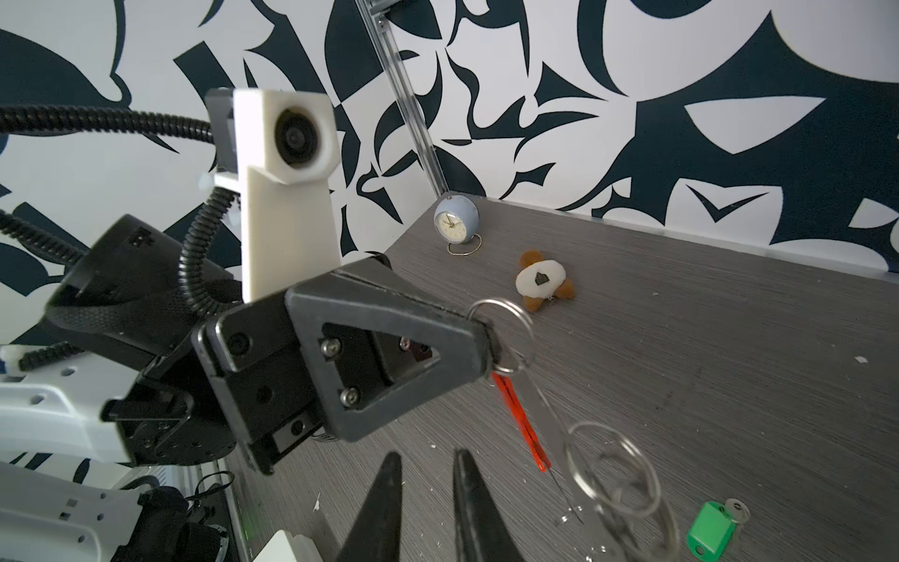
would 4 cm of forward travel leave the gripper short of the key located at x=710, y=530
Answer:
yes
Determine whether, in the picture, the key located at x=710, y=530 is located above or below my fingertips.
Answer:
below
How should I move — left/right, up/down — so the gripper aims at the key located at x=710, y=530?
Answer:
right: 24.7 cm, then down: 21.4 cm
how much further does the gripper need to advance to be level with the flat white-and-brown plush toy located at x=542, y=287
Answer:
36.5 cm
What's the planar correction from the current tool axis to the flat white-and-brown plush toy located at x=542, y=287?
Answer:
right: 17.8 cm, then down: 13.4 cm
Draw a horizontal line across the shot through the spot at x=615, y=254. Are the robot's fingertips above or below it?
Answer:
below
